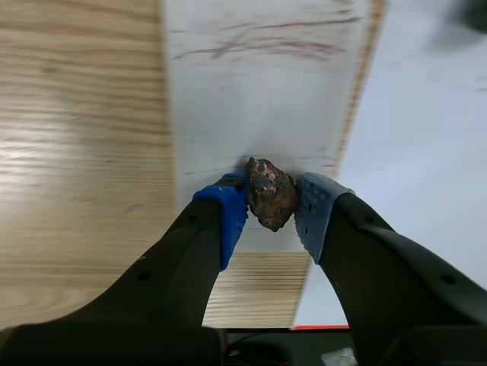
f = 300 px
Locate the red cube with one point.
red cube not found
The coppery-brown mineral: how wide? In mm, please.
21
